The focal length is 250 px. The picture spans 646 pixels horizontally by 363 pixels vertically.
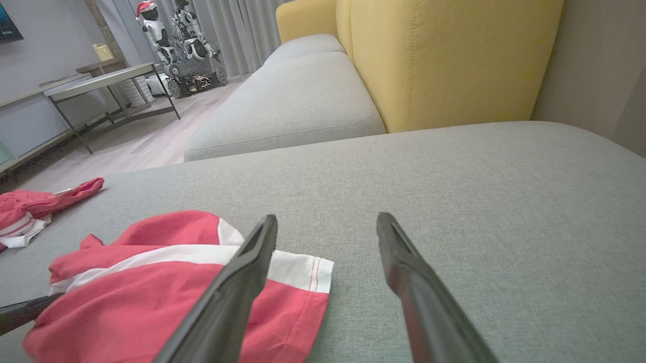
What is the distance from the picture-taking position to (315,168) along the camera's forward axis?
37.1 cm

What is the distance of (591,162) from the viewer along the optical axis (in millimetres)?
298

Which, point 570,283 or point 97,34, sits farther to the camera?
point 97,34

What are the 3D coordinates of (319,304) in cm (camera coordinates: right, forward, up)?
(-0.3, 18.7, -7.8)

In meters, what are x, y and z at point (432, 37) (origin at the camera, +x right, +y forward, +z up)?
(0.203, 0.456, 0.308)

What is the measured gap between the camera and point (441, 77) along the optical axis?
1.627 ft

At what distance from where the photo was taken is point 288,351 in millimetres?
166

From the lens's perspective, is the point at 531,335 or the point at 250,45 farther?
the point at 250,45

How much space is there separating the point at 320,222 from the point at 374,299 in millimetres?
103

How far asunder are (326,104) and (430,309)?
0.691 metres

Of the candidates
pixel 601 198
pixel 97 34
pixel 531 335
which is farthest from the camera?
pixel 97 34

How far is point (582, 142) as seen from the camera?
1.119 feet

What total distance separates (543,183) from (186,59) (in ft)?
12.249

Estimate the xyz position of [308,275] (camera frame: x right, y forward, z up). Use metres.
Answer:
(-0.012, 0.203, -0.060)

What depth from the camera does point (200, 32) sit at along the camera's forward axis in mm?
2901

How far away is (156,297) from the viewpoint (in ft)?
0.583

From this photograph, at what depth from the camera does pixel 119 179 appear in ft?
1.624

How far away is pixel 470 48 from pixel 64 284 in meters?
0.680

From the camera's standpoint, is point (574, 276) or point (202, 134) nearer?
point (574, 276)

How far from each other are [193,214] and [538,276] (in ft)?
1.060

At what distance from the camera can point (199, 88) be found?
3.011m

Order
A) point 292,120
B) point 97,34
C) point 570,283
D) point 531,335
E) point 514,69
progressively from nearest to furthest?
point 531,335 → point 570,283 → point 514,69 → point 292,120 → point 97,34

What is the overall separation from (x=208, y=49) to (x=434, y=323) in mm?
3756
